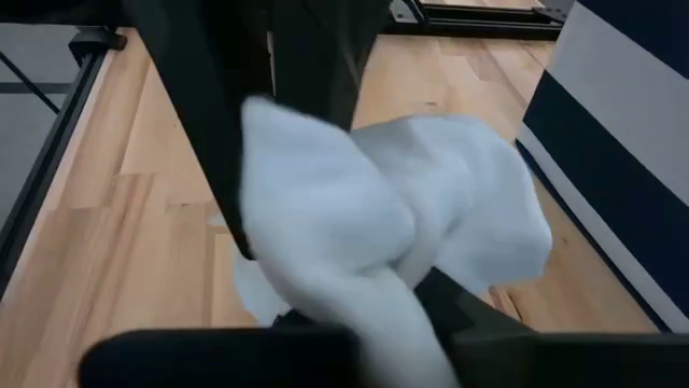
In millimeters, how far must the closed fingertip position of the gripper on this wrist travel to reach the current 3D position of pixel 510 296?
236

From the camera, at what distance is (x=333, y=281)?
2.59 inches

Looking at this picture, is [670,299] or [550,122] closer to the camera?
[670,299]

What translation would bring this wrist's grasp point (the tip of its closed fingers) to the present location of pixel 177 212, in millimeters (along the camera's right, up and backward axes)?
(-160, 4, -197)

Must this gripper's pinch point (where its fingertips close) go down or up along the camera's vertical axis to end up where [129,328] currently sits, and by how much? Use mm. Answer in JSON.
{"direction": "down", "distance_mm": 74}

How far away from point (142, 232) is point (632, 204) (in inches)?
16.21

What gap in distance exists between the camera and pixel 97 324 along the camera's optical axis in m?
0.241

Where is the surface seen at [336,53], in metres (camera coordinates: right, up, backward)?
(-0.002, 0.026, -0.063)

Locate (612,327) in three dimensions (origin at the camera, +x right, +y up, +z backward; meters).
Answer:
(0.223, -0.109, -0.289)

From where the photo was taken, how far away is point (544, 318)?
287mm

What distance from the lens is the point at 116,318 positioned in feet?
0.806

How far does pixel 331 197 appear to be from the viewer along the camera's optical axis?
68 millimetres

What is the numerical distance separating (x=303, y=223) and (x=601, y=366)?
0.048 m

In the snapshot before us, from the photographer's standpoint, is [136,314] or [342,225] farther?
[136,314]

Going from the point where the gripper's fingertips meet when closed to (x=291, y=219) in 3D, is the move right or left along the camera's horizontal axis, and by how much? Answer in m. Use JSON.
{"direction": "left", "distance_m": 0.021}

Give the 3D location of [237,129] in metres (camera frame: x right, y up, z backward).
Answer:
(-0.021, 0.013, -0.067)

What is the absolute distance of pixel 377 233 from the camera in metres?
0.071

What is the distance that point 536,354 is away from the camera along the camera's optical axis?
3.7 cm

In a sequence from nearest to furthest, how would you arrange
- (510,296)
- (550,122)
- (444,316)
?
(444,316) < (510,296) < (550,122)

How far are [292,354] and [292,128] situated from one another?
43mm

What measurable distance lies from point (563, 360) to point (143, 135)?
405 millimetres

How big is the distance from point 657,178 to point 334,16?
0.318 m

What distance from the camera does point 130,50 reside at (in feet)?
1.474

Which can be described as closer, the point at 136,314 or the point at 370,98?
the point at 136,314

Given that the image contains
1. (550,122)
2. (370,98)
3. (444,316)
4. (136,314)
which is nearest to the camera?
(444,316)

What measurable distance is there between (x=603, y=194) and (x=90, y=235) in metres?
0.446

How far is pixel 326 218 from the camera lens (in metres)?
0.067
